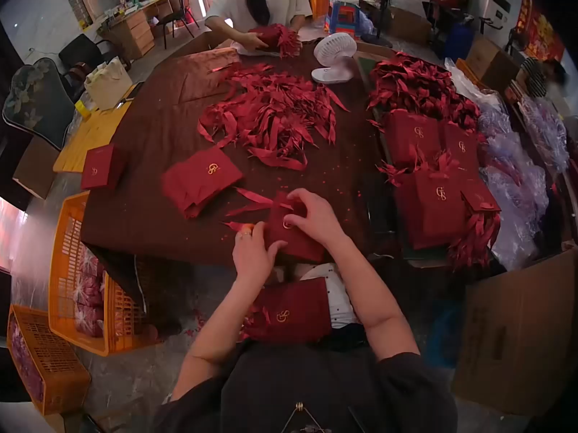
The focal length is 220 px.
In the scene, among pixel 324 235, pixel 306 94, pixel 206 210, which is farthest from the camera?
pixel 306 94

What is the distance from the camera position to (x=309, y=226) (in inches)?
17.37

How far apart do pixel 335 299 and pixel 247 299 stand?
24.2 centimetres

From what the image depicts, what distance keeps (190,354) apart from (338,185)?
0.515 m

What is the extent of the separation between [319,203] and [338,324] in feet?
0.999

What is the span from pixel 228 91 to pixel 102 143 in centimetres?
56.0

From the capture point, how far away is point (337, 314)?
0.506 metres

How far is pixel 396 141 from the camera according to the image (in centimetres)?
51.9

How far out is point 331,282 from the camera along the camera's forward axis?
1.762 ft

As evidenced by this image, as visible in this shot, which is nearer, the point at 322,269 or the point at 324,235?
the point at 324,235

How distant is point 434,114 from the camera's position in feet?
2.031

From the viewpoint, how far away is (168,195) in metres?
0.520

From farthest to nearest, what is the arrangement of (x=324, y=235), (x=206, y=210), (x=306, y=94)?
(x=306, y=94), (x=206, y=210), (x=324, y=235)

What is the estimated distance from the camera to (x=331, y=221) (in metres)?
0.431

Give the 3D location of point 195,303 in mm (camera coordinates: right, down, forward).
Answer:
(-430, 409, 912)

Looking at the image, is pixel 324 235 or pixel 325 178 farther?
pixel 325 178

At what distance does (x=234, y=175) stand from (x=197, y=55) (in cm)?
79.5

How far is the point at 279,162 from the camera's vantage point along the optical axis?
0.553 m

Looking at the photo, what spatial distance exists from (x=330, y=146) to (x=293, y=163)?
0.417 feet

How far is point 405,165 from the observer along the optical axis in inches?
19.90

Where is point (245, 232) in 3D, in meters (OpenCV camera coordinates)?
(-0.089, 0.032, 0.448)

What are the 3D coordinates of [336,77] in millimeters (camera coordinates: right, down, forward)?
(180, -498, 675)
